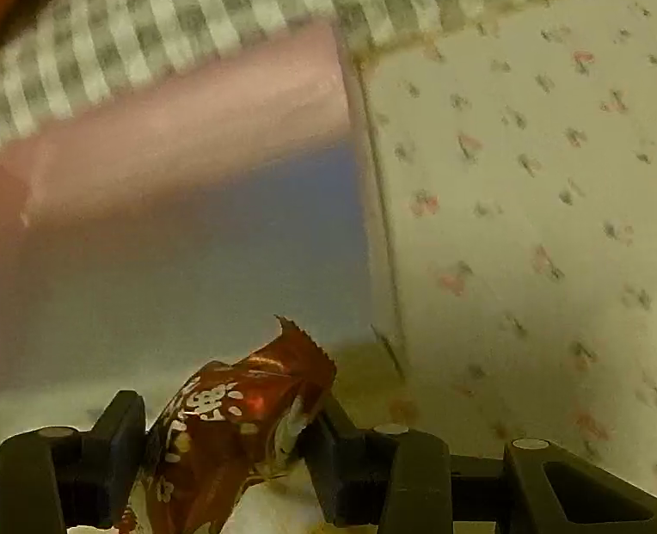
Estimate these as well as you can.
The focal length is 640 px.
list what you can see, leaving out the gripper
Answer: shiny wrapped packet, floral surface, checked cloth, pink and blue glossy panel
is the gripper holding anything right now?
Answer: yes, it is
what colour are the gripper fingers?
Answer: The gripper fingers are black.
From where this photo was taken, how far away is the crinkly red packet located at [221, 445]?
Answer: 11.9 centimetres.
